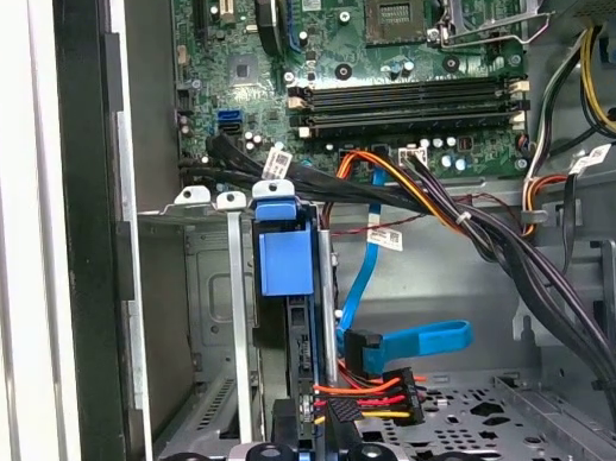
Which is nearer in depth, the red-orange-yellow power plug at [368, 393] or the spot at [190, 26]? the red-orange-yellow power plug at [368, 393]
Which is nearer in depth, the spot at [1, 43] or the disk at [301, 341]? the disk at [301, 341]
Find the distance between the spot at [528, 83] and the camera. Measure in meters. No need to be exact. 0.32 m
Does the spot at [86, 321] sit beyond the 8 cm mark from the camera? yes
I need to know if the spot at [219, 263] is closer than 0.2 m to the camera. no
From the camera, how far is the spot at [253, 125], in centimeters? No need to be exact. 34 cm
